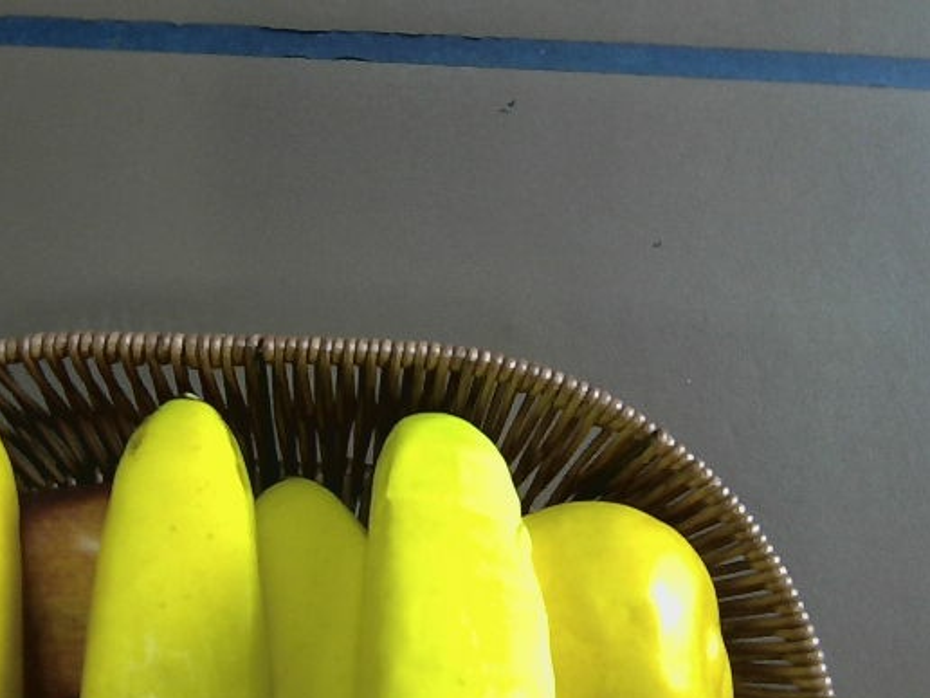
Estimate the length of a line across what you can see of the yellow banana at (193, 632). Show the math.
Real span ≈ 3.6 cm
Opposite edges: (87, 632), (264, 632)
Span in pixels = 264 − 87 = 177 px
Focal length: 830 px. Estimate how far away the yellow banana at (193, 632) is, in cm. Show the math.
Depth = focal length × real span ÷ span in pixels = 830 × 3.6 ÷ 177 = 16.9 cm
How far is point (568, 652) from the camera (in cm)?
18.5
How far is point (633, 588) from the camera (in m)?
0.188
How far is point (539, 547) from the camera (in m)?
0.199
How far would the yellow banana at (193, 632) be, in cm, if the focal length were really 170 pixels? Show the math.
Depth = focal length × real span ÷ span in pixels = 170 × 3.6 ÷ 177 = 3.5 cm
